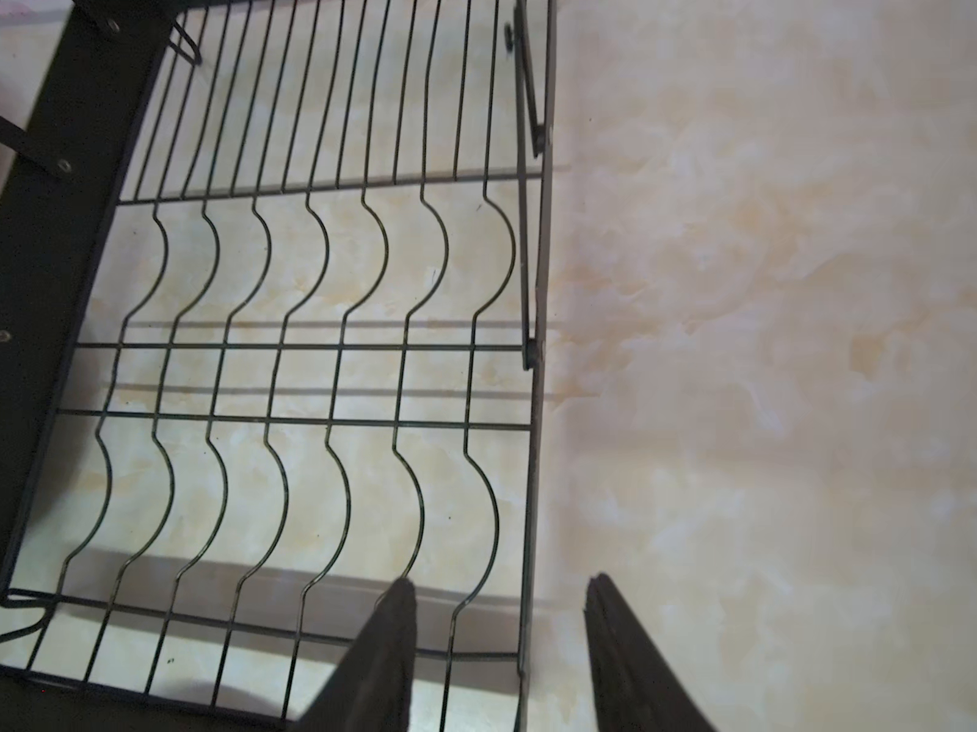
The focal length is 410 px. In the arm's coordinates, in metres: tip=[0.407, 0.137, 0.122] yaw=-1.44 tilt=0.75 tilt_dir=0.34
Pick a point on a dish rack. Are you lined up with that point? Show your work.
Dish rack: at (229, 420)
Going straight down, the gripper lands at: (534, 541)
Error right in the picture ≈ -0.174 m
Error up in the picture ≈ 0.059 m
Picture right, in the arm's axes = (cos(yaw), sin(yaw)) = (cos(-1.44), sin(-1.44)) = (0.130, -0.991)
Picture up, in the arm's axes = (-sin(yaw), cos(yaw)) = (0.991, 0.130)
Move = error right × picture right + error up × picture up = -0.174 × (0.130, -0.991) + 0.059 × (0.991, 0.130) = (0.036, 0.180) m
Target = tip + move = (0.407, 0.137) + (0.036, 0.180) = (0.443, 0.317) m
Distance to move = √(0.036² + 0.180²) = 0.184 m
Lined up (within 0.02 m)? 0.184 ≥ 0.02, so no
